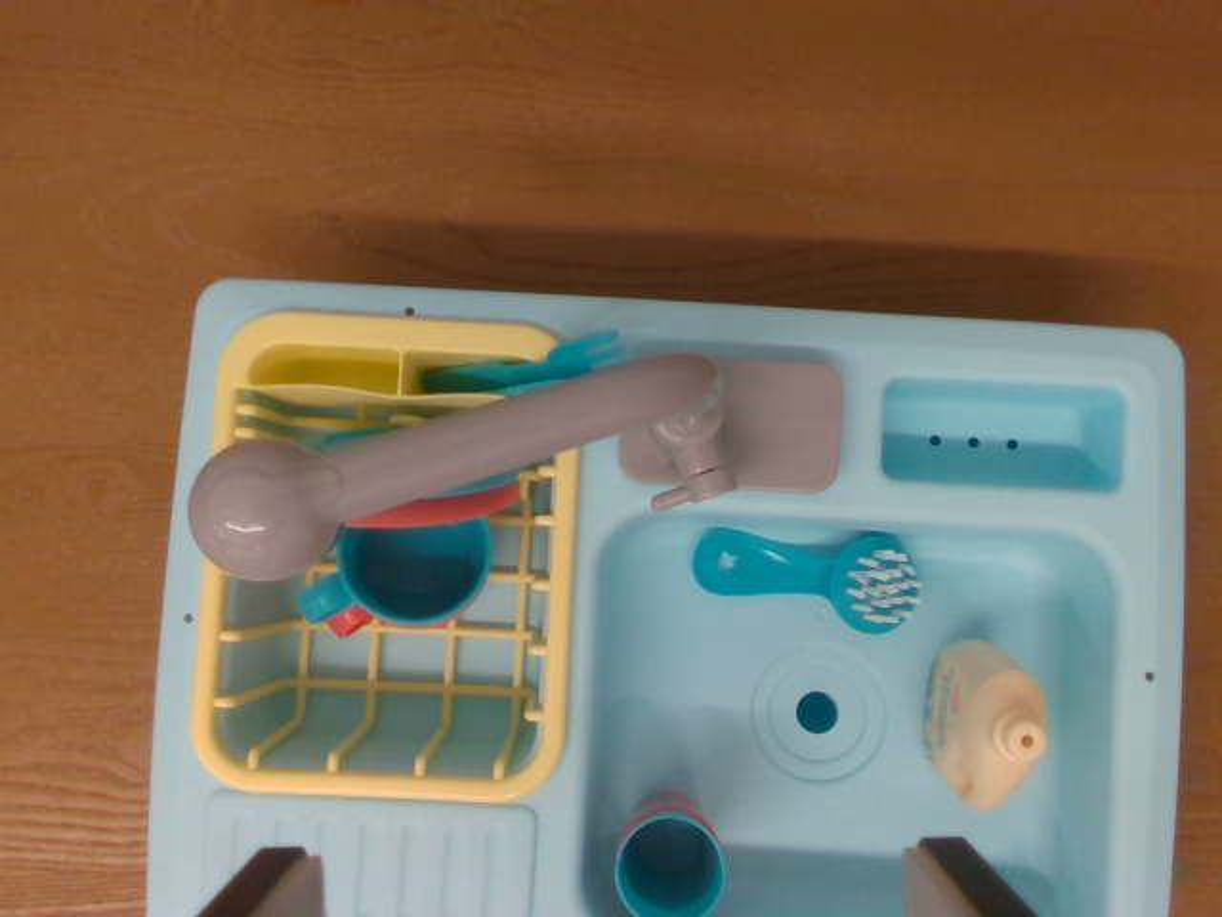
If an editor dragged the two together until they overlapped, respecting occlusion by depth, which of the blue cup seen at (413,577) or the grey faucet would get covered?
the blue cup
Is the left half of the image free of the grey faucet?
no
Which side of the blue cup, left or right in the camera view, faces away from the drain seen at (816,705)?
left
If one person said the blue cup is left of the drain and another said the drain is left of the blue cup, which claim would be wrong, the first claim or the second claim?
the second claim
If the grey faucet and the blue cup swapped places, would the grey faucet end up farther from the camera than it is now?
yes
